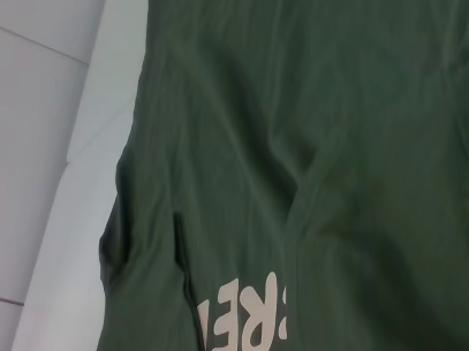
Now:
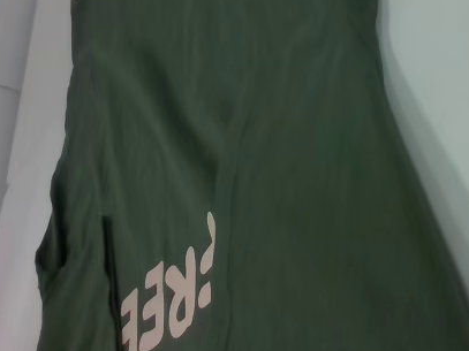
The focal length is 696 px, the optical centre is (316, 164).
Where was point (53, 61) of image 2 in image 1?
[124, 41]
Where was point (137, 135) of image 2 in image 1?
[216, 153]
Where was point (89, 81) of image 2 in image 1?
[164, 76]
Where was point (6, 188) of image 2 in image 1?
[65, 160]
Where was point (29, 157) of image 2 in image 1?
[92, 136]
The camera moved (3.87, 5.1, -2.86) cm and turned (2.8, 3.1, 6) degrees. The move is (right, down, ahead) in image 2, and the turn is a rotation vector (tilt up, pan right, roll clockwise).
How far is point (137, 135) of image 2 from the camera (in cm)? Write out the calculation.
In image 1: (216, 153)
Lens distortion: small
Corrected for the turn = (216, 153) rotated by (-2.8, -3.1, -6) degrees = (178, 200)
Parallax in y = 200 - 135 = 65 px
Pixels from centre = 200 - 164 = 36 px
Depth = (focal length · move down - pixels from centre · move ahead) / parallax = (696 · 5.1 - 36 · (-2.86)) / 65 = (3549.6 - (-102.96)) / 65 = 3652.56 / 65 = 56.2 cm
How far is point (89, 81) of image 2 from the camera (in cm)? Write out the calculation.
In image 1: (164, 76)
Lens distortion: small
Corrected for the turn = (164, 76) rotated by (-2.8, -3.1, -6) degrees = (118, 128)
Parallax in y = 128 - 81 = 47 px
Pixels from centre = 128 - 164 = -36 px
Depth = (focal length · move down - pixels from centre · move ahead) / parallax = (696 · 5.1 - (-36) · (-2.86)) / 47 = (3549.6 - 102.96) / 47 = 3446.64 / 47 = 73.3 cm
